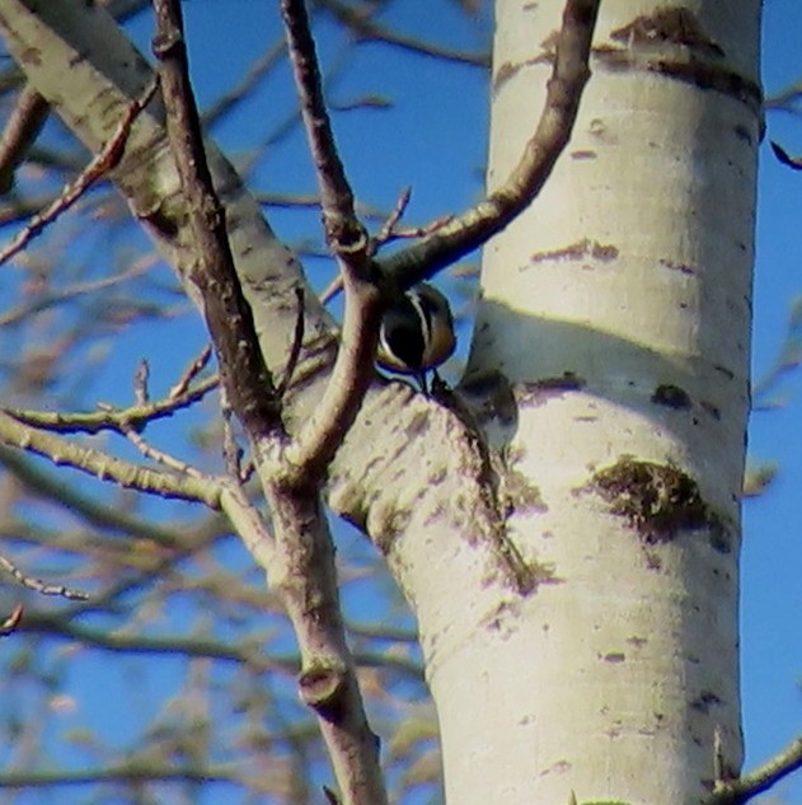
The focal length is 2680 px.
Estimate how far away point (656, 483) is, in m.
1.317
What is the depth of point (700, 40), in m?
1.467
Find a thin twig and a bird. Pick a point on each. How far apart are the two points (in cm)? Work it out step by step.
Thin twig: at (112, 413), depth ≈ 148.0 cm
Bird: at (416, 333), depth ≈ 142.7 cm
Difference in the image plane ≈ 17.3 cm
Depth difference = 148.0 − 142.7 = 5.3 cm
Total distance = √(difference in the image plane² + depth difference²) = √(17.3² + 5.3²) = 18.1 cm
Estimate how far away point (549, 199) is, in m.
1.424
